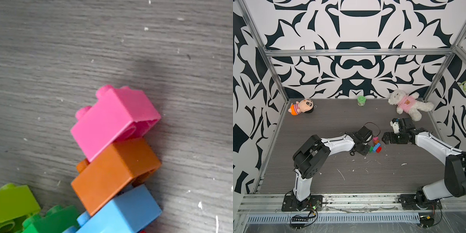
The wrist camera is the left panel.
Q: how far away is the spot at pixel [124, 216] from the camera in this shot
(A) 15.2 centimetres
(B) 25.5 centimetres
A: A
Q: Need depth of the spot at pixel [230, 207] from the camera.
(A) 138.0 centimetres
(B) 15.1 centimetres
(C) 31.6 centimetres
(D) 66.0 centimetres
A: B
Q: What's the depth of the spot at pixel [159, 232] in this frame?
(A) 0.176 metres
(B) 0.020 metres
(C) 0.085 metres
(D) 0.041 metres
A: A
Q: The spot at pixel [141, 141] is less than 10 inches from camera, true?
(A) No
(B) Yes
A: B
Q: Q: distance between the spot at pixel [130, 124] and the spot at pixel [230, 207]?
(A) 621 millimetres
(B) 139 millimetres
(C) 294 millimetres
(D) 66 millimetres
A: D
